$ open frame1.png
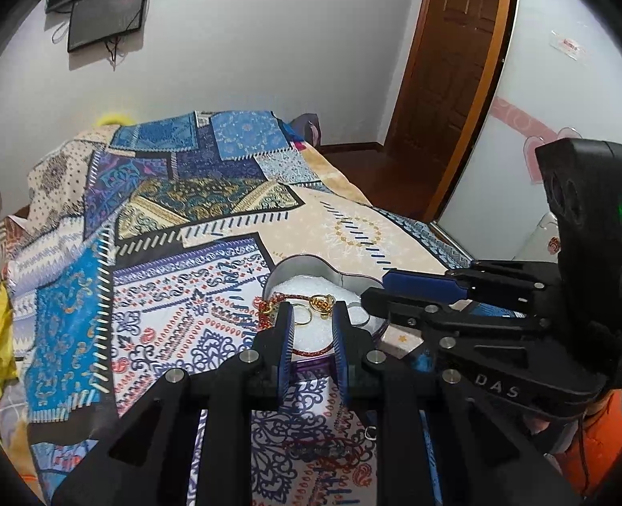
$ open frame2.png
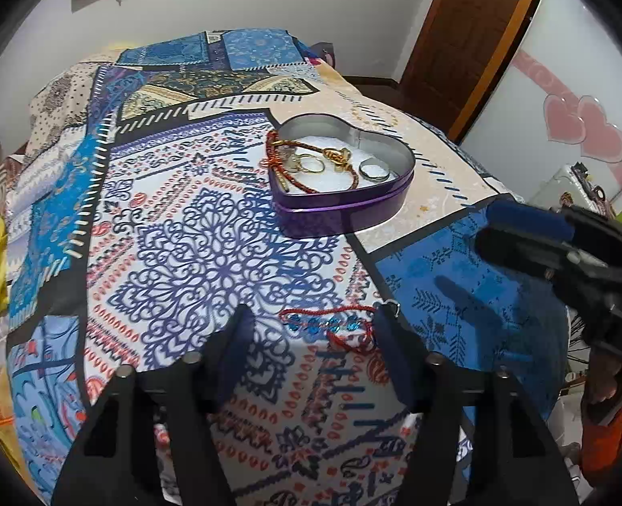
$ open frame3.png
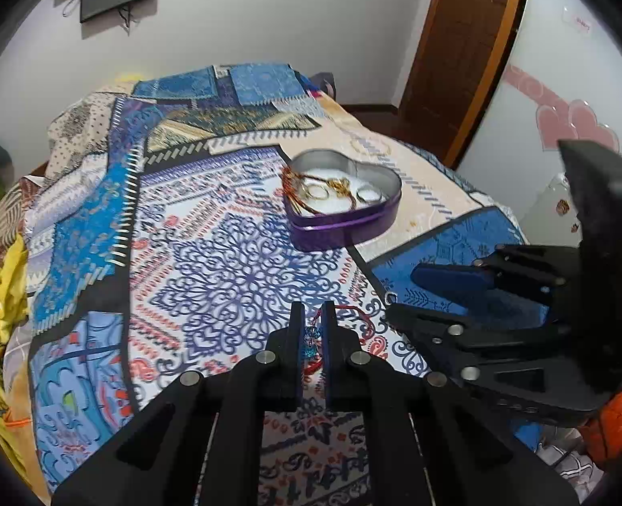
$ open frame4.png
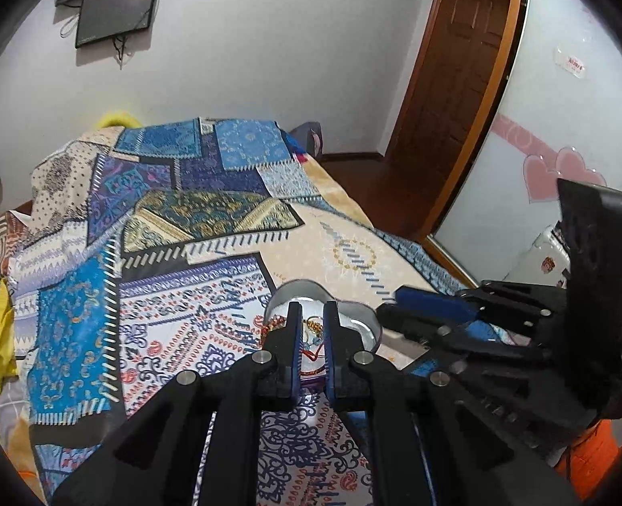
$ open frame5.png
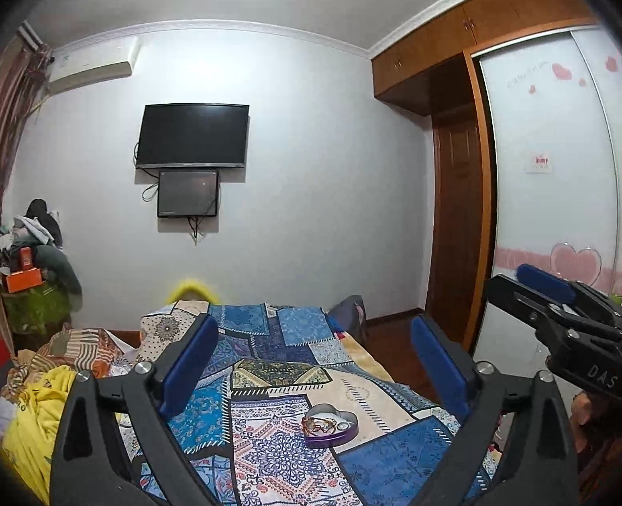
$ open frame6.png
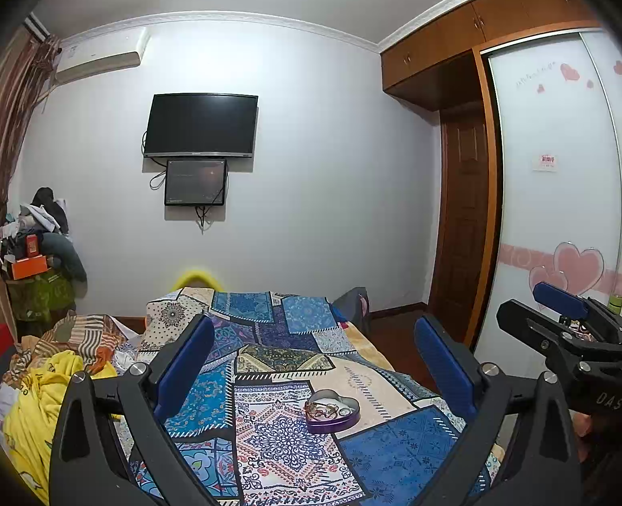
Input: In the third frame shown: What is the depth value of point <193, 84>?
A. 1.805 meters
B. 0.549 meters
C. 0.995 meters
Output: B
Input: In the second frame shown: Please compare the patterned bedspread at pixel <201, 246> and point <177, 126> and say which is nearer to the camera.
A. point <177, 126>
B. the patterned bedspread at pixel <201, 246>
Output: B
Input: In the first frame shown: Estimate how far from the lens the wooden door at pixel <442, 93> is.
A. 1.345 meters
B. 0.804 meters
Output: A
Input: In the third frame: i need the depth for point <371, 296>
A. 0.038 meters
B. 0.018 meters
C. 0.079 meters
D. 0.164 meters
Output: D
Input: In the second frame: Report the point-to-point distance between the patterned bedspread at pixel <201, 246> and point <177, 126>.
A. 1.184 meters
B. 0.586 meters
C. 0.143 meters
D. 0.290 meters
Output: C
